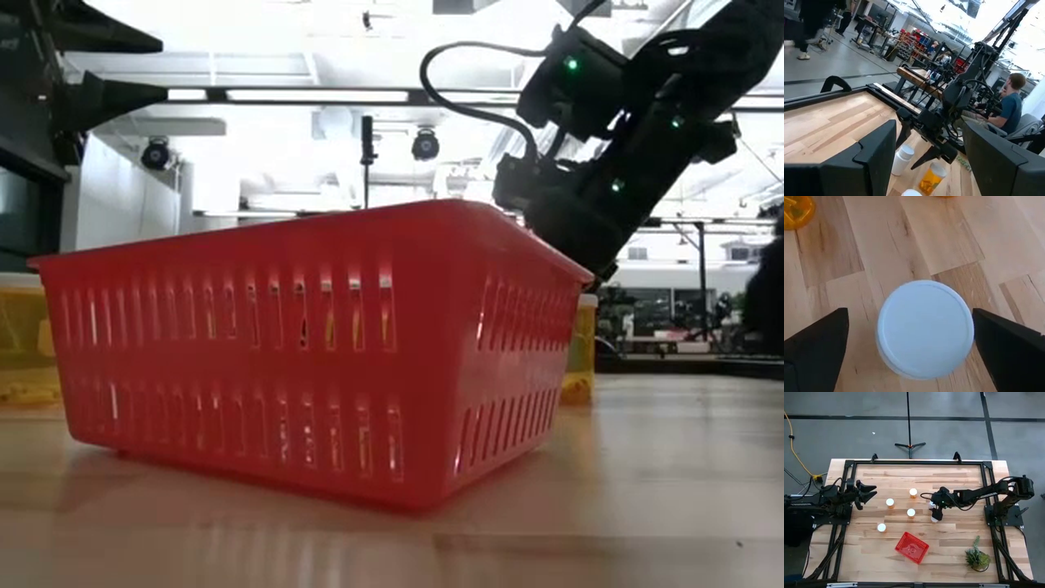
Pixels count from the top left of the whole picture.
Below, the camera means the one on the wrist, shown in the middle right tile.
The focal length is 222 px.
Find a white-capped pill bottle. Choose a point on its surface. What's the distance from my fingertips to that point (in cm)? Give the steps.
Where the fingertips would meet: at (914, 316), depth ≈ 10.9 cm
White-capped pill bottle: at (925, 328), depth ≈ 7.9 cm
Forward = object depth − fingertip depth = 7.9 − 10.9 = -3.0 cm
Right of the fingertips ≈ 0.1 cm
Down from the fingertips ≈ -0.1 cm
Total distance = √(forward² + right² + down²) = √((-3.0)² + 0.1² + (-0.1)²) = 3.0 cm
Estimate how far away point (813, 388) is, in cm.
7.0
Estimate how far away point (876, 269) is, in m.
0.162
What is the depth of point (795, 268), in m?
0.162
